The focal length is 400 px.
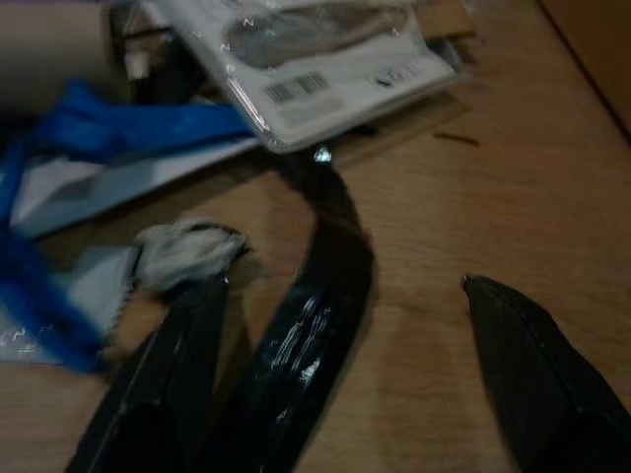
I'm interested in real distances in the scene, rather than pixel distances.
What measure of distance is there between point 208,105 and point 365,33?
72 mm

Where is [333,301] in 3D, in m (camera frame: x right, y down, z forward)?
(0.005, 0.018, 0.104)

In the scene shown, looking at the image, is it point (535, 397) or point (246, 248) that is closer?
point (535, 397)

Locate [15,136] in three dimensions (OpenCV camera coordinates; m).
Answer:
(-0.083, -0.027, 0.110)

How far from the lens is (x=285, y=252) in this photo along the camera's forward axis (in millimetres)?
121

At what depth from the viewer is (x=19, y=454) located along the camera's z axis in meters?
0.084

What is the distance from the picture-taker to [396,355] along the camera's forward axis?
0.106 metres

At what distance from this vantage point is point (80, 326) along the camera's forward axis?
0.097m

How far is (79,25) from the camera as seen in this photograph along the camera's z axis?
4.32 inches

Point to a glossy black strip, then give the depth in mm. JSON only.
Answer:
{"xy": [321, 297], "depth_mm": 104}

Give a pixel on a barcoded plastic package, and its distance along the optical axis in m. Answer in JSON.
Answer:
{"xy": [315, 60], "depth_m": 0.146}

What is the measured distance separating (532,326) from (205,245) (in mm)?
81

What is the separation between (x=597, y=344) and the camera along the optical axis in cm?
11.4

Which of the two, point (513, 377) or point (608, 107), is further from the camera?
point (608, 107)

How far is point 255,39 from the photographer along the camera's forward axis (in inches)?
5.61

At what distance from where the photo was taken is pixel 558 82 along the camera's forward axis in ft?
0.627

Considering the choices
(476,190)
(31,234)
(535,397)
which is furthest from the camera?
(476,190)

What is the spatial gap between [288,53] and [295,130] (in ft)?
0.114

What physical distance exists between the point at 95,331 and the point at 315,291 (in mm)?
56
